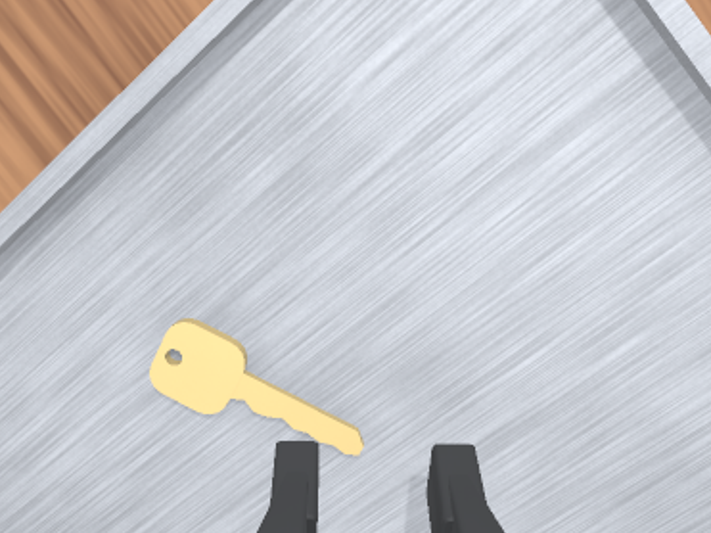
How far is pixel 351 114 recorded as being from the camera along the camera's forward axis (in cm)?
15.5

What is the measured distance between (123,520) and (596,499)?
114 mm

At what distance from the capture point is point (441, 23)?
14.8 cm

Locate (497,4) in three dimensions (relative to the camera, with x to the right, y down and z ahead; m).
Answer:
(0.027, -0.050, 0.147)

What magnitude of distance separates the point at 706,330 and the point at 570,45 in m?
0.066

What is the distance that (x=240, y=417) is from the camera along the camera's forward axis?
0.575ft

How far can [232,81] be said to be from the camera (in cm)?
15.5

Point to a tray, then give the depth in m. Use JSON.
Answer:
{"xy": [414, 277], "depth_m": 0.163}

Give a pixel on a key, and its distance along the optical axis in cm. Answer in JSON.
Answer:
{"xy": [229, 378], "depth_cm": 17.0}

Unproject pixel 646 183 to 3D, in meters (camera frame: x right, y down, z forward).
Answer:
(0.058, -0.017, 0.153)

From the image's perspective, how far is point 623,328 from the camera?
162 mm

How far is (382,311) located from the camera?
0.542 ft

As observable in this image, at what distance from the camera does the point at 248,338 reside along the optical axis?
6.69 inches

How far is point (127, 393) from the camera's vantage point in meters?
0.176
